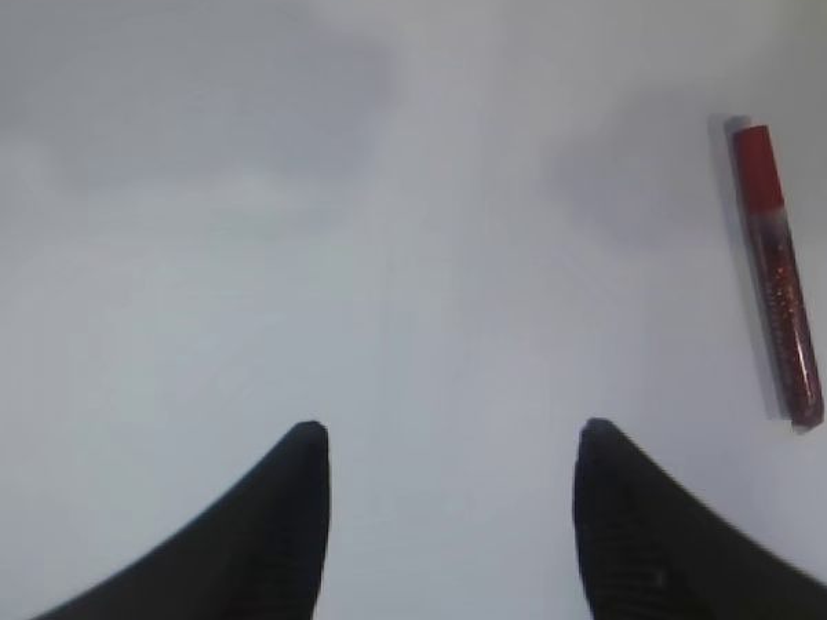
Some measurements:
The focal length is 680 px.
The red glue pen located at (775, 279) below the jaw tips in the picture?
no
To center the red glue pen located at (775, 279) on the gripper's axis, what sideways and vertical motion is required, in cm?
12.9 right, 2.1 down
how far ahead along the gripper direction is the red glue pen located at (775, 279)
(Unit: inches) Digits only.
6.1
